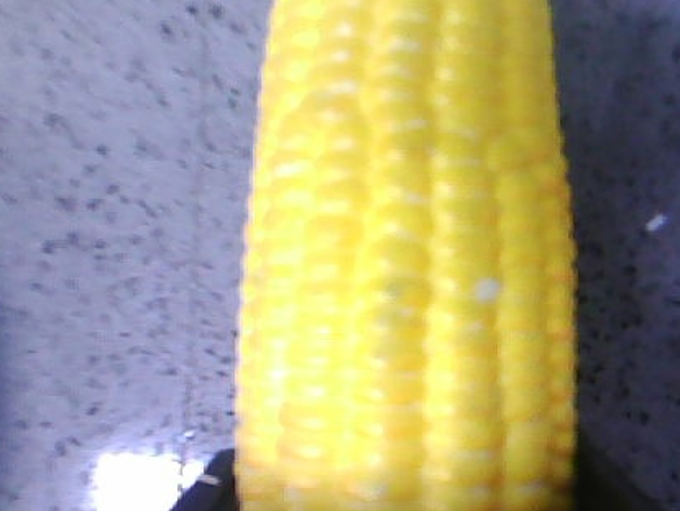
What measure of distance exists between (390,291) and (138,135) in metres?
0.096

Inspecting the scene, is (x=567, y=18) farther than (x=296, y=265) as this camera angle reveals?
Yes

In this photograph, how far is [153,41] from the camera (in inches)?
6.66

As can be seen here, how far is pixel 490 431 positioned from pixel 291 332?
0.025 meters

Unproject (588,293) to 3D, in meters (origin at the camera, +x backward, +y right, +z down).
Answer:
(-0.147, 0.046, 0.007)

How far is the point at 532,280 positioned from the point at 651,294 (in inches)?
2.40

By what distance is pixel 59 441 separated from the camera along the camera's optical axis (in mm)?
169

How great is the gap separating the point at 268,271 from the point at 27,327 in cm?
9.4

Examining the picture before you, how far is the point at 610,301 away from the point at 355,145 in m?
0.073

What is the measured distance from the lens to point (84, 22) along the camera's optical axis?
6.80 inches

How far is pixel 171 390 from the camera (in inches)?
6.46

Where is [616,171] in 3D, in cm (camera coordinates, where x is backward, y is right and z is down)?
(-14.7, 5.1, -1.5)

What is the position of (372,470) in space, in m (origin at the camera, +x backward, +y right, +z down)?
(-0.086, 0.003, 0.023)

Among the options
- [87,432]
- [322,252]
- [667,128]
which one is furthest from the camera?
[87,432]

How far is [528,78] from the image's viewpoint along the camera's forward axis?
103 mm

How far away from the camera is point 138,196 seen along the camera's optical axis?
168 mm

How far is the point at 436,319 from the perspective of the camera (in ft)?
0.292

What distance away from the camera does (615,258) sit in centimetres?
14.6

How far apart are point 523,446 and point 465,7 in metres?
0.054

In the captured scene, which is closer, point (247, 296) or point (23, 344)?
point (247, 296)

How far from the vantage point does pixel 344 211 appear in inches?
3.67

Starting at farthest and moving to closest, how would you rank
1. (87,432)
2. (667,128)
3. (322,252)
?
(87,432), (667,128), (322,252)
